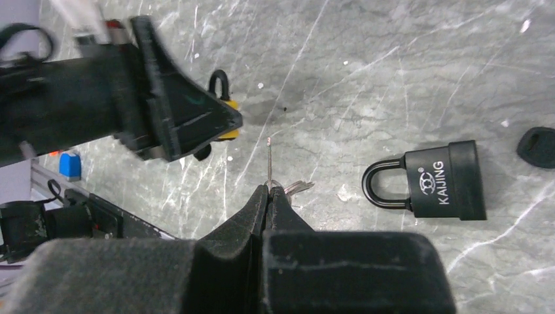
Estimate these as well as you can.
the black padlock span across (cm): 5
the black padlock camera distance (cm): 20
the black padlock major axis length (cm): 9
